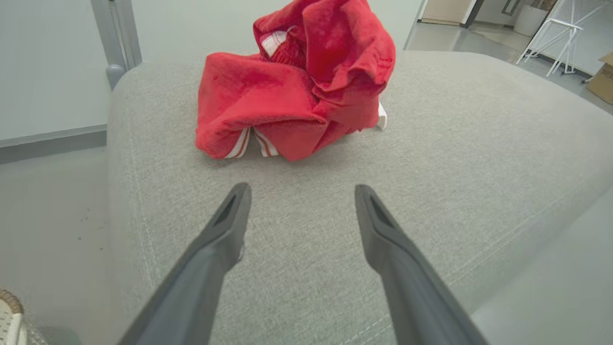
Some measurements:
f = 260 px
Estimate how far from the lens point x=320, y=62 is. Round it. Reply in plain English.
=> I'd say 21 centimeters.
Distance, point x=23, y=334 to point x=320, y=62? Round it. Reply in plain English.
=> Somewhere around 44 centimeters.
How far does point x=94, y=235 sit from point x=492, y=260? Round it. Reply in plain English.
=> Roughly 68 centimeters in a straight line.
Could you estimate how far point x=363, y=275 is from the camera? Round it. Reply in plain English.
=> Looks like 20 centimeters.
Roughly how much farther back than point x=23, y=334 is point x=557, y=8? Round it. Reply in plain English.
=> by 216 centimeters
Which one is less deep in the scene, point x=492, y=260 or point x=94, y=235? Reply in plain English.
=> Point x=492, y=260 is in front.
